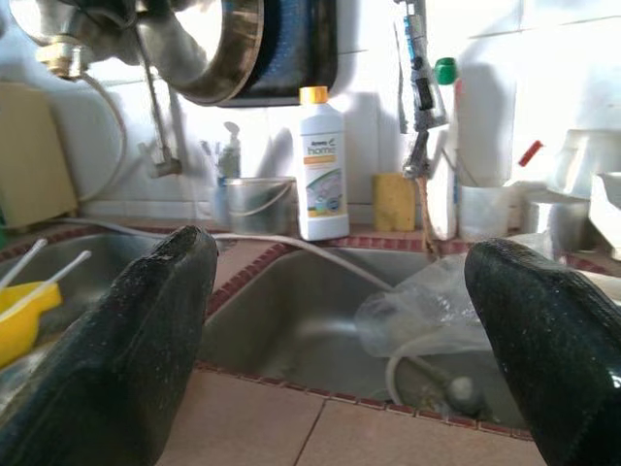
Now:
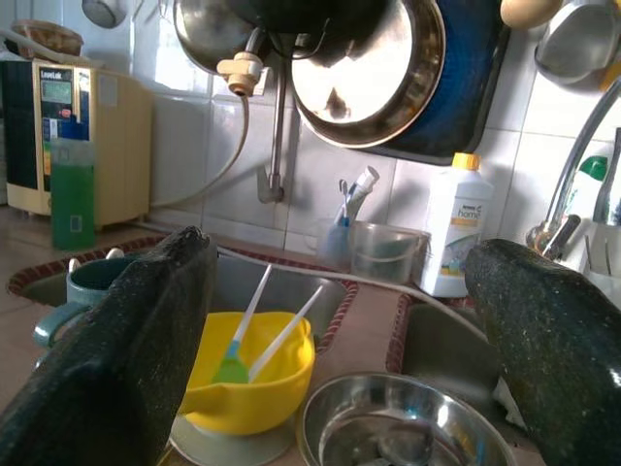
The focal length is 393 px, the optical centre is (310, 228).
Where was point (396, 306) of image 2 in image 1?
[258, 256]
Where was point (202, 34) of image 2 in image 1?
[41, 25]
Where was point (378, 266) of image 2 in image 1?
[253, 220]
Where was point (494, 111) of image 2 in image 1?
[344, 33]
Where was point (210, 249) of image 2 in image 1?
on the gripper
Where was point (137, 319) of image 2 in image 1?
on the gripper
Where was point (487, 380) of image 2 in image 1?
hidden
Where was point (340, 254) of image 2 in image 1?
[229, 215]
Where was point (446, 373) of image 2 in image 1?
[341, 314]
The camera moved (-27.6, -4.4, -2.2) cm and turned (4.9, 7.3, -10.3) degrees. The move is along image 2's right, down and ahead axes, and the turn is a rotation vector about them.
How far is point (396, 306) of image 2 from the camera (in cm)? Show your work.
Same point in image 1: (258, 256)
Lens distortion: small
Without the rotation = (258, 256) rotated by (-4.9, -7.3, 10.3) degrees = (198, 276)
Disparity in x = 198 − 396 = -198 px
Pixels from centre = 198 − 310 = -112 px
Depth = (focal length × move right − pixels from centre × move ahead) ÷ disparity = (393 × (-27.6) − (-112) × (-2.2)) ÷ (-198) = (-10846.8 − 246.4) ÷ (-198) = -11093.2 ÷ (-198) = 56.0 cm
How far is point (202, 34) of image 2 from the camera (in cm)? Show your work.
Same point in image 1: (41, 25)
Lens distortion: small
Without the rotation = (41, 25) rotated by (-4.9, -7.3, 10.3) degrees = (17, -1)
Disparity in x = 17 − 202 = -185 px
Pixels from centre = 17 − 310 = -293 px
Depth = (focal length × move right − pixels from centre × move ahead) ÷ disparity = (393 × (-27.6) − (-293) × (-2.2)) ÷ (-185) = (-10846.8 − 644.6) ÷ (-185) = -11491.4 ÷ (-185) = 62.1 cm
